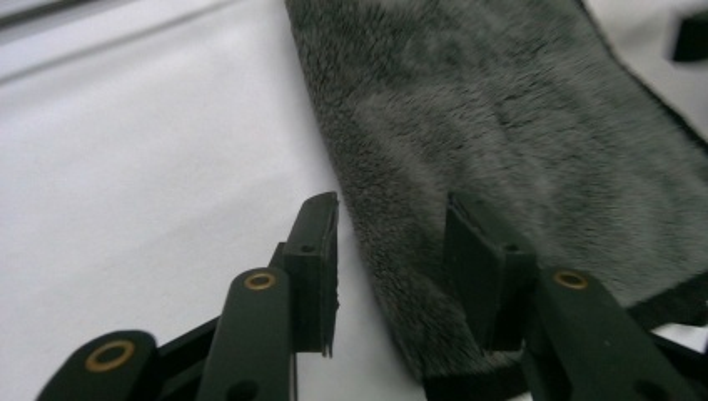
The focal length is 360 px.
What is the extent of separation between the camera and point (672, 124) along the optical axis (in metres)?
0.16

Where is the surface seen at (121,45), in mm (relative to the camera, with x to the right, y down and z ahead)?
(-101, -67, 156)

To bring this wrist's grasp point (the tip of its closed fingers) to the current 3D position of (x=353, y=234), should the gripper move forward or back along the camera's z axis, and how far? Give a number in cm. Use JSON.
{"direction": "forward", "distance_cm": 1.9}

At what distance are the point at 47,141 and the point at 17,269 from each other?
4.9 cm

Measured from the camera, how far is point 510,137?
153 mm

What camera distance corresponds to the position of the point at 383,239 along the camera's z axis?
125 mm

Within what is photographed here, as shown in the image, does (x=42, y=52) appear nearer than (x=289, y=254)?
No

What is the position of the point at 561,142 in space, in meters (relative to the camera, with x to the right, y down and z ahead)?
(0.089, -0.025, 0.155)

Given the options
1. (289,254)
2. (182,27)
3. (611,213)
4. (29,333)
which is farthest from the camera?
(182,27)

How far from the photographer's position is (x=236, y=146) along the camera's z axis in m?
0.15

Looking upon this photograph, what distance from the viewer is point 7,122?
5.36 inches

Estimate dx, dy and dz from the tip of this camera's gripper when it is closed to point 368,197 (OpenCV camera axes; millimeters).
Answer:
(-5, -8, 19)

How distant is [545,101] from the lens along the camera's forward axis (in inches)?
6.41

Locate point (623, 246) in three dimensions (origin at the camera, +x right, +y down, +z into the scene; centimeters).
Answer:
(10.1, 1.7, 13.5)

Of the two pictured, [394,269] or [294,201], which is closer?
[394,269]

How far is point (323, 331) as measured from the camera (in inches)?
2.99

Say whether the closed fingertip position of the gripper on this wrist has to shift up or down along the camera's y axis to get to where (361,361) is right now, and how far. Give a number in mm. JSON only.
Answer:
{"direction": "down", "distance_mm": 48}

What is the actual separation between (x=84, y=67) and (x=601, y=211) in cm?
21.8

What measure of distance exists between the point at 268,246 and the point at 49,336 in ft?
0.24

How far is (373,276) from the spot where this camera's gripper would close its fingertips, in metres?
0.02

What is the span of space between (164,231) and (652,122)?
21.2 cm

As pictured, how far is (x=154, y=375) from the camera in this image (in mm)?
57

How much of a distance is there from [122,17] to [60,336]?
0.13 meters

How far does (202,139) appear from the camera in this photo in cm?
14.6

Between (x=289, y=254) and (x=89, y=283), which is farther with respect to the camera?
(x=89, y=283)

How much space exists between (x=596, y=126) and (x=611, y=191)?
33 millimetres

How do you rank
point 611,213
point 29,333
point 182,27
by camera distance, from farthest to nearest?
1. point 182,27
2. point 611,213
3. point 29,333
